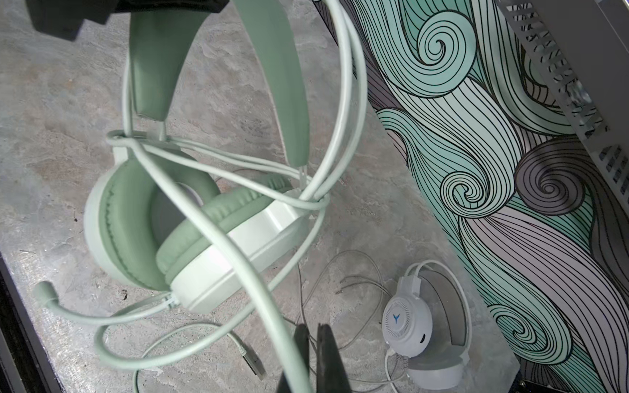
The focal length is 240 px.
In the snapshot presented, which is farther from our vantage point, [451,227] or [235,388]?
[451,227]

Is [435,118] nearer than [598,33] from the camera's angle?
No

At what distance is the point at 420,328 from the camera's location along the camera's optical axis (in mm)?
403

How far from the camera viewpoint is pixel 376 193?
57.2 centimetres

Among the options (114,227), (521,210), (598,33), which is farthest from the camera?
(521,210)

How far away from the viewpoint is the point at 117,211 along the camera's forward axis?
0.152 meters

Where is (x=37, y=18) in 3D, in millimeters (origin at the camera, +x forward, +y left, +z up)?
(108, 123, 74)

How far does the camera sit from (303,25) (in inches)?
24.85

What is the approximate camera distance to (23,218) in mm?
317

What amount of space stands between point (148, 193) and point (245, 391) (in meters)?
0.337

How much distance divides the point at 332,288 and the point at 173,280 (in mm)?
363

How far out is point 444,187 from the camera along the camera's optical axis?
606 millimetres

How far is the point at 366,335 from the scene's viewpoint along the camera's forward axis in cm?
46.3

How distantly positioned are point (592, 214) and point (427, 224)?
0.899ft

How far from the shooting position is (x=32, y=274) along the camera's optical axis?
305mm

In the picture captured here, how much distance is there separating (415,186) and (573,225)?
0.287 metres

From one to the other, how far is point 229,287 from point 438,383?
1.441 feet

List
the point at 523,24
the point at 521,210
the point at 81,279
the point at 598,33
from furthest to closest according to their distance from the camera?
1. the point at 521,210
2. the point at 81,279
3. the point at 523,24
4. the point at 598,33

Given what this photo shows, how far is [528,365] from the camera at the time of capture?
60.2 cm

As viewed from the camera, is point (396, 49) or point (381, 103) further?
point (381, 103)

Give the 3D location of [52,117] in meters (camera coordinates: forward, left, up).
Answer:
(0.360, 0.390, 0.110)

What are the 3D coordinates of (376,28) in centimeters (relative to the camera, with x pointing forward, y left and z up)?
(58.9, -14.9, 37.7)

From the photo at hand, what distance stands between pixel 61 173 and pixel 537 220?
0.814m
